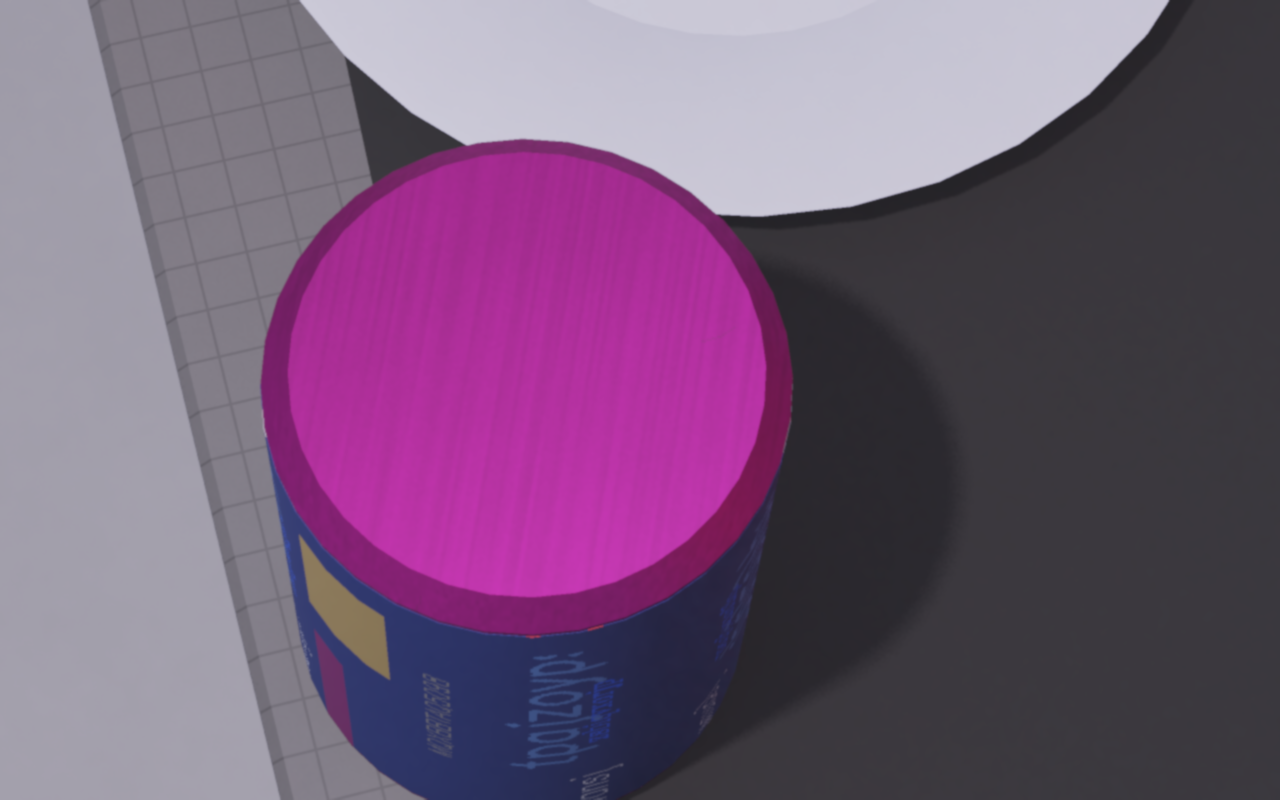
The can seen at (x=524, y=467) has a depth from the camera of 482mm.
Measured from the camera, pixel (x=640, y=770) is 564mm away.
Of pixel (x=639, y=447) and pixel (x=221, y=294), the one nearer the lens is pixel (x=639, y=447).
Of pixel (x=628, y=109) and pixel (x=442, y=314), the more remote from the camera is pixel (x=628, y=109).
